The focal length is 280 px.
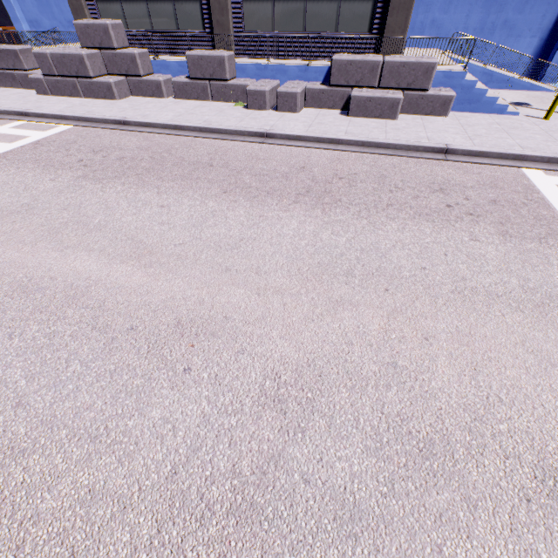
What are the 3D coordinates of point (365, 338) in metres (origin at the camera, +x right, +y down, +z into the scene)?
(1.24, 0.85, 3.97)

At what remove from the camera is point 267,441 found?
3.02m

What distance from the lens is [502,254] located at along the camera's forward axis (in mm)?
5363

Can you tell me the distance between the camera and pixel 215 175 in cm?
795

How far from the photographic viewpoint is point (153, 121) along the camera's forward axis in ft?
35.7

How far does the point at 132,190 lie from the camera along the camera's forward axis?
729 cm

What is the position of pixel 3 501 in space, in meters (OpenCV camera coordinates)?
(-2.61, 2.12, 2.65)

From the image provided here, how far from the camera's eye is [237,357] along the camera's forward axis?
148 inches

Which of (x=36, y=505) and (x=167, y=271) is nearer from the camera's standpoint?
(x=36, y=505)

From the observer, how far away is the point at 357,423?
3156 mm

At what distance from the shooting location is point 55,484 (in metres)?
2.75

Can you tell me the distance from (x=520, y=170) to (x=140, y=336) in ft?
35.4

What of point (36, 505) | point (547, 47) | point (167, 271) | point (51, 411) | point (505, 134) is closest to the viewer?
point (36, 505)

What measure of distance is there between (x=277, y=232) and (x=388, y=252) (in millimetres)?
2253

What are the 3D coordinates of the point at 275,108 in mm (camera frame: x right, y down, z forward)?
(-175, -7603, 12445)

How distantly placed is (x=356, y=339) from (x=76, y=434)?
355 centimetres

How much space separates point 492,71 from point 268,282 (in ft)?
65.2

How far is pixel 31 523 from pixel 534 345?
6097 mm

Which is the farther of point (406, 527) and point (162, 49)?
point (162, 49)

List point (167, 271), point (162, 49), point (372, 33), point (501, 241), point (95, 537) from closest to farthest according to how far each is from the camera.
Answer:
point (95, 537) < point (167, 271) < point (501, 241) < point (372, 33) < point (162, 49)

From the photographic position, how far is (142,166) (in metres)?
8.45

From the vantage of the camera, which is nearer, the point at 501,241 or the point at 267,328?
the point at 267,328

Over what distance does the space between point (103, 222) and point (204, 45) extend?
11758mm
